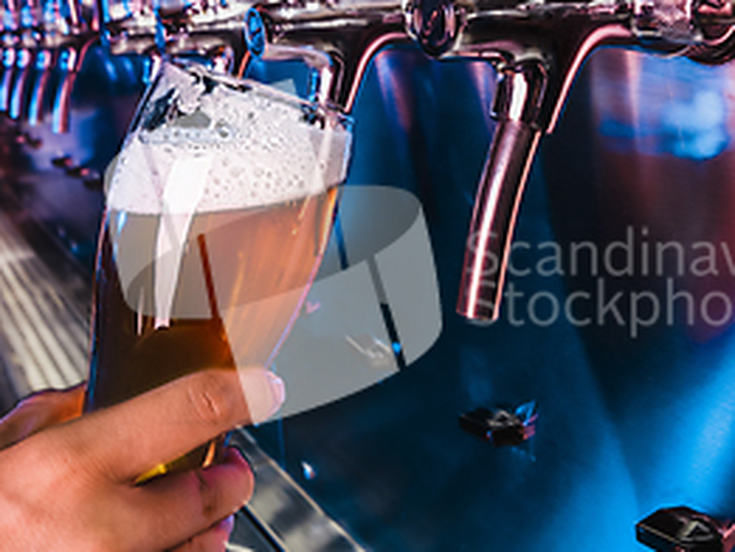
Input: What's the straight distance from the chrome faucet located at 561,32 over to the beer glass located at 209,232? Roughly is fine. Use a full sentence.
Output: The real-world distance between the chrome faucet located at 561,32 and the beer glass located at 209,232 is approximately 14 cm.
Input: How far is the surface at 620,119 from the small black object located at 688,536? Roughly is fine. Use a full sentence.
Output: The surface at 620,119 and the small black object located at 688,536 are 18 cm apart.
Input: dist the surface at 618,221 to the surface at 294,147? Roughly is fine. Use a full sentence.
Output: A string stretched from the surface at 618,221 to the surface at 294,147 would measure 17 cm.
Input: For this image, determine the depth of the chrome faucet located at 561,32. Roughly is fine. Use a full sentence.
Output: The camera is separated from the chrome faucet located at 561,32 by 41 cm.
Input: The beer glass or the small black object located at 688,536, farther from camera? Use a full sentence.
Output: Of the beer glass and the small black object located at 688,536, the more distant from the viewpoint is the small black object.
